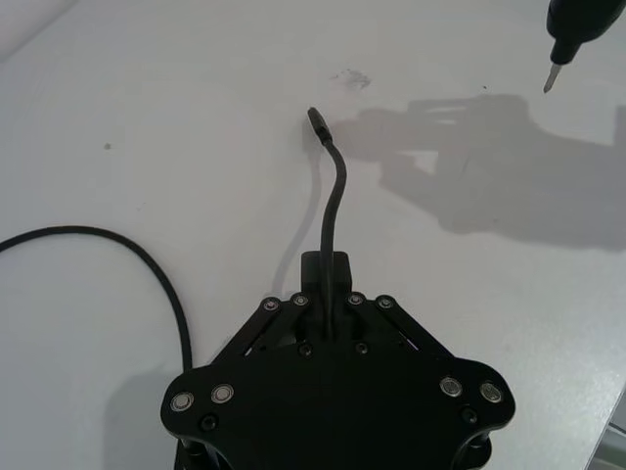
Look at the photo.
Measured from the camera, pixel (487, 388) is 10 cm away.
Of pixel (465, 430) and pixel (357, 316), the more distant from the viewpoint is pixel (357, 316).
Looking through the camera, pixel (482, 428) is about 9 cm away.
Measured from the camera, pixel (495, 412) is 9 cm away.
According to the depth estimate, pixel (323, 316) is 15 cm from the camera.
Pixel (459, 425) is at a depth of 9 cm.
